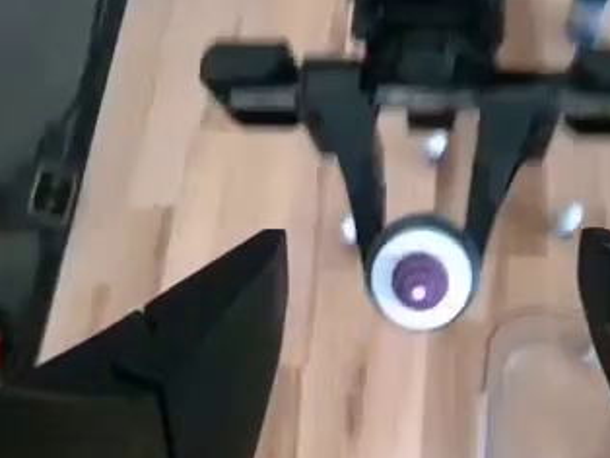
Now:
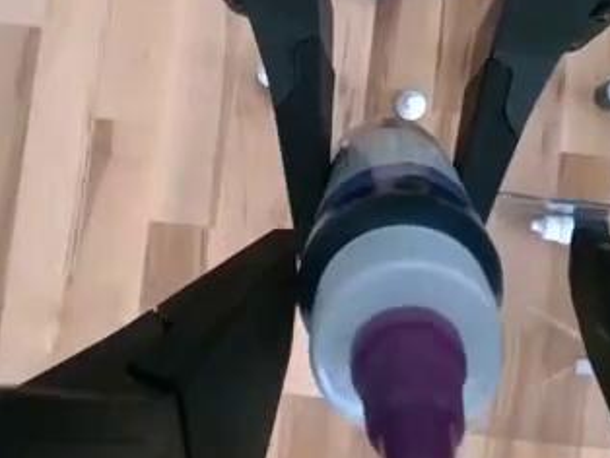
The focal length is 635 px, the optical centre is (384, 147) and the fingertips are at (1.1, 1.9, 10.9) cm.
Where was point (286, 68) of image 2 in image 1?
[358, 175]
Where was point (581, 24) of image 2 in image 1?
[528, 136]
